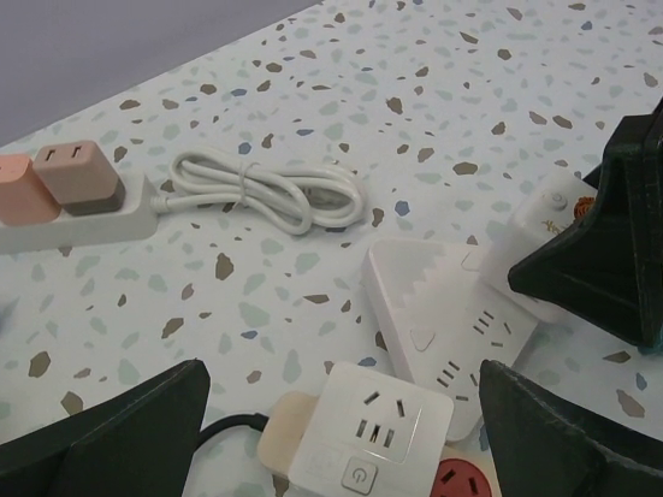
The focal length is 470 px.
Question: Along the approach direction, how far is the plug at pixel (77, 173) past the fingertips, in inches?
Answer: about 7.6 in

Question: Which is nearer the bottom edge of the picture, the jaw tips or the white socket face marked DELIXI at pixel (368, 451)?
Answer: the white socket face marked DELIXI at pixel (368, 451)

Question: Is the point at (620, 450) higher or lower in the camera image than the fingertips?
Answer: lower

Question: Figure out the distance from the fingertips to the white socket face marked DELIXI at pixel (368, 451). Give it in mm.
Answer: about 67 mm

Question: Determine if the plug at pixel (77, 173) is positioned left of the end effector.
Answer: yes

